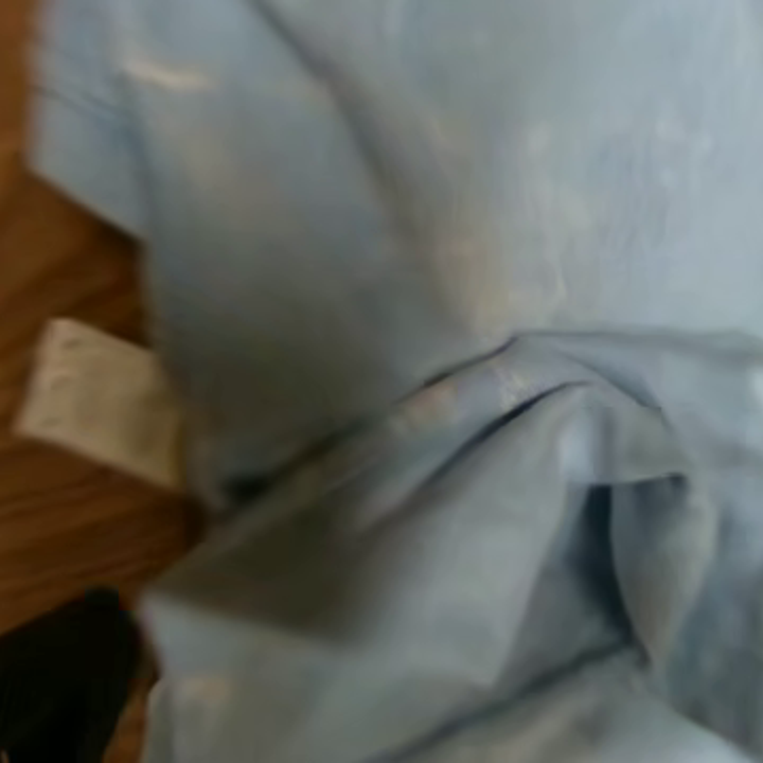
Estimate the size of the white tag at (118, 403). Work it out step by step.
True size ~ 3.4 cm
Edge pixels: (32, 371), (184, 429)
Size in the image = sqrt((184 - 32)**2 + (429 - 371)**2) = 163 px
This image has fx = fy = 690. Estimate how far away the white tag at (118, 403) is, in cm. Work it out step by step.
Distance = focal length * true size / size in the image = 690 * 3.4 / 163 = 14.4 cm
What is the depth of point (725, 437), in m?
0.148
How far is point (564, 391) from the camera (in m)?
0.140
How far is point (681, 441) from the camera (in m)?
0.139
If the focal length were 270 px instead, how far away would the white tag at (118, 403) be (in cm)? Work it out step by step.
Distance = focal length * true size / size in the image = 270 * 3.4 / 163 = 5.6 cm
